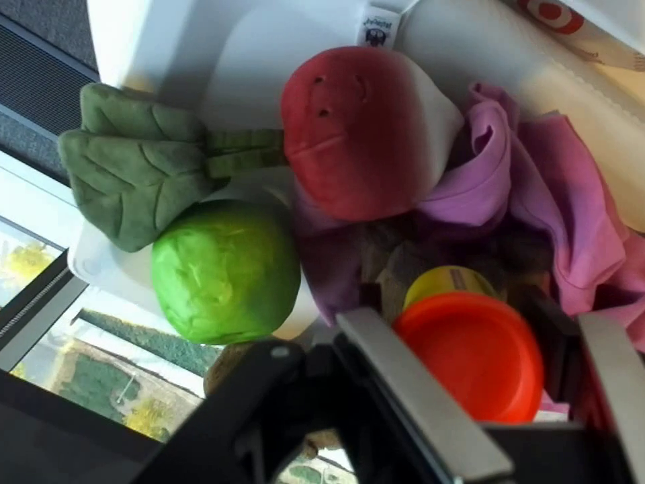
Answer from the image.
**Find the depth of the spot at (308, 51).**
I'd estimate 24.5 centimeters.

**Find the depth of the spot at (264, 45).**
I'd estimate 24.9 centimeters.

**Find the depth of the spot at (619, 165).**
I'd estimate 24.2 centimeters.

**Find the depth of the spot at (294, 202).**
I'd estimate 27.5 centimeters.

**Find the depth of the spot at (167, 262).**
I'd estimate 24.8 centimeters.

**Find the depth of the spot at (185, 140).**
I'd estimate 23.2 centimeters.

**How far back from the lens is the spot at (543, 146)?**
Estimated at 23.2 centimeters.

